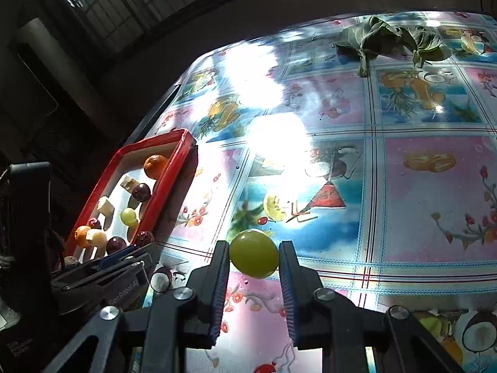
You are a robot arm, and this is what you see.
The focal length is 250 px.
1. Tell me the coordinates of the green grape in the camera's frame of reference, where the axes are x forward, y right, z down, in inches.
(4.5, 0.0, 1.2)
